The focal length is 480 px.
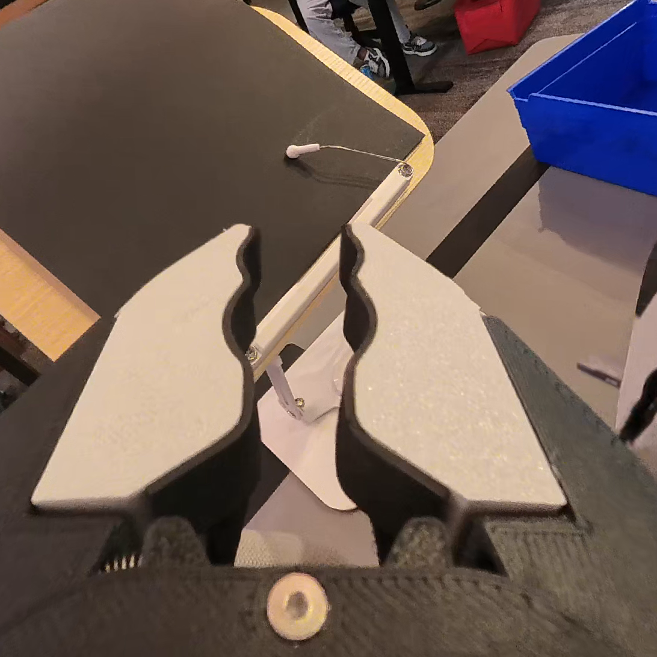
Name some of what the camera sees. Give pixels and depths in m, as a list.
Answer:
- black board [111, 130]: 0.351 m

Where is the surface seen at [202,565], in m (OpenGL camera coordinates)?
(-0.014, -0.026, -0.057)

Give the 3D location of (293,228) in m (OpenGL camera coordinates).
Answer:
(-0.026, 0.077, -0.351)

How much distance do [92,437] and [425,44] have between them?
323.2 centimetres

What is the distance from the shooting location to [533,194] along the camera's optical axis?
557mm

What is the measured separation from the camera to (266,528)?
0.433 m

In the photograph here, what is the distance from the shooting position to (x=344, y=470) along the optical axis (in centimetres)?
8.1

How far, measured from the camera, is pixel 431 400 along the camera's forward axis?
79 mm

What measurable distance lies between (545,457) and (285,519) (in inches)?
15.40

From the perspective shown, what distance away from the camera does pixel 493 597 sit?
5.5 cm

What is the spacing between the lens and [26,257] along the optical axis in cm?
30.6

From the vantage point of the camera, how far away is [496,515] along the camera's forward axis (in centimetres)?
6.6

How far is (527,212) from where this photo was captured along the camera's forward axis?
21.44 inches
